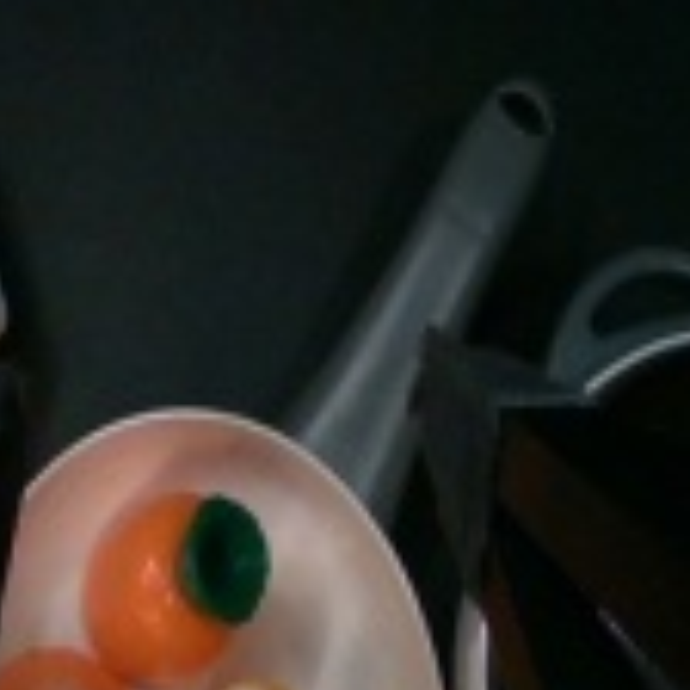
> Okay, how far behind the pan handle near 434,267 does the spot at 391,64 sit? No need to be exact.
5 cm.
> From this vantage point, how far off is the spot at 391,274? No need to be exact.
24 cm.
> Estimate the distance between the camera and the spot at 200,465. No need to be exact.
22 cm.
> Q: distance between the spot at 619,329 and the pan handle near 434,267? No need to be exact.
4 cm.
